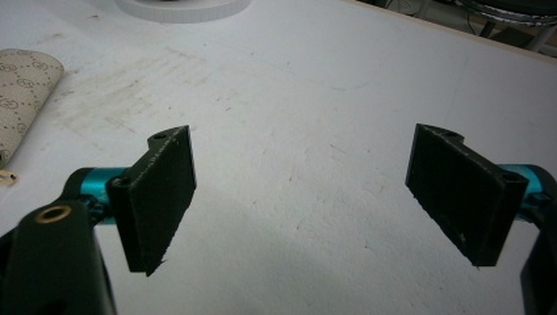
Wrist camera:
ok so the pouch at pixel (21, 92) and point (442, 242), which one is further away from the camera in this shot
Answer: the pouch at pixel (21, 92)
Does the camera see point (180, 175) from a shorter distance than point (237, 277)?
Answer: yep
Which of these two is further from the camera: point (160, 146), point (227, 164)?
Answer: point (227, 164)
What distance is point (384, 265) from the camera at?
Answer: ~147 mm
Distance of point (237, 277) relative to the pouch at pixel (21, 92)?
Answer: ~187 mm
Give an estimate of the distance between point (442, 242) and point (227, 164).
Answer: ~133 mm
